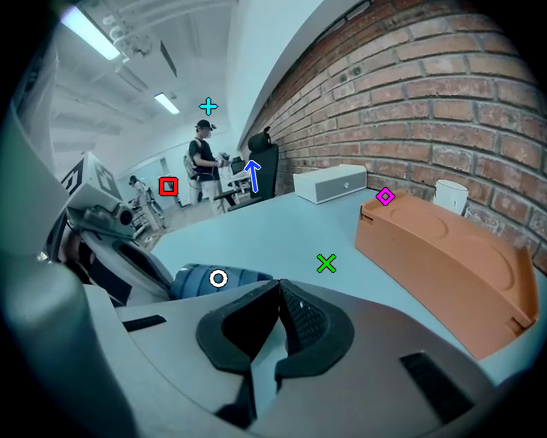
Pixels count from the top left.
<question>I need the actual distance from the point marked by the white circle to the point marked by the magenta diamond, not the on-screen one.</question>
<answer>24.2 cm.</answer>
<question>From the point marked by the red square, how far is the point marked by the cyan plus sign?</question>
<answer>289.1 cm.</answer>
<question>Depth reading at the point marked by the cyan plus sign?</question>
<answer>288.2 cm.</answer>
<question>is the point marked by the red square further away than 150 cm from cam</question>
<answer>Yes.</answer>
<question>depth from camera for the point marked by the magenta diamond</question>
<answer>16.8 cm.</answer>
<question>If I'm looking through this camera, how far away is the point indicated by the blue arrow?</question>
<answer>118.1 cm.</answer>
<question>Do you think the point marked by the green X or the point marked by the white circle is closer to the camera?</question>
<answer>The point marked by the white circle.</answer>
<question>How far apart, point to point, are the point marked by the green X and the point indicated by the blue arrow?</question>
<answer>121.2 cm.</answer>
